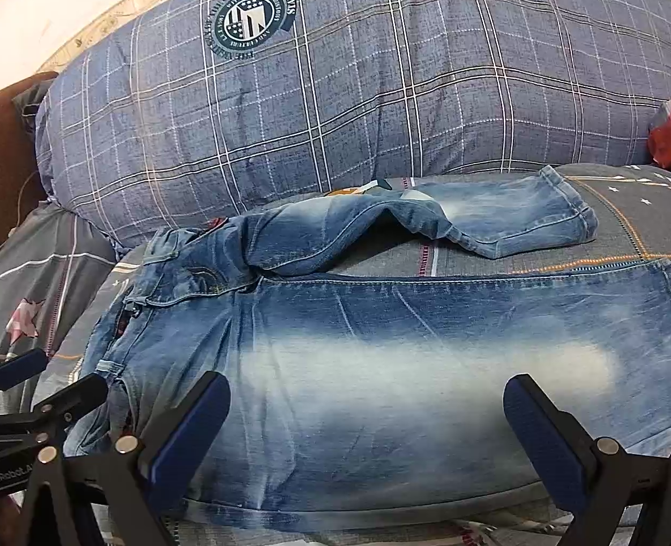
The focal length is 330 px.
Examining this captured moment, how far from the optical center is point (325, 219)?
1.078 ft

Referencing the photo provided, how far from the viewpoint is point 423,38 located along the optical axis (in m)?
0.393

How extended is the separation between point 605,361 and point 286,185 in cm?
47.1

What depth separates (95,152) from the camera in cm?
48.2

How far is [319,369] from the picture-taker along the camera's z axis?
234mm

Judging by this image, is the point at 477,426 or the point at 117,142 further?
the point at 117,142

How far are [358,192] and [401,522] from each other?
1.360 feet

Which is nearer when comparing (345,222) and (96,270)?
(345,222)

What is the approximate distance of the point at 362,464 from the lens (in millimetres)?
176

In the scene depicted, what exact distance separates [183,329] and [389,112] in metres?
0.396

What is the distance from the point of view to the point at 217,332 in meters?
0.282

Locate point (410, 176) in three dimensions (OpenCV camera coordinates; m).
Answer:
(0.116, -0.150, 0.490)

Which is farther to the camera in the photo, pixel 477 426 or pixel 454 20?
pixel 454 20

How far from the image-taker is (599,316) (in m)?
0.197

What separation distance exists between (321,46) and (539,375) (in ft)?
1.635

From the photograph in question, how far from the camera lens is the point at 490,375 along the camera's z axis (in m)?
0.196

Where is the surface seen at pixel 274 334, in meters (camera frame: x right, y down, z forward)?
(-0.050, 0.050, 0.266)
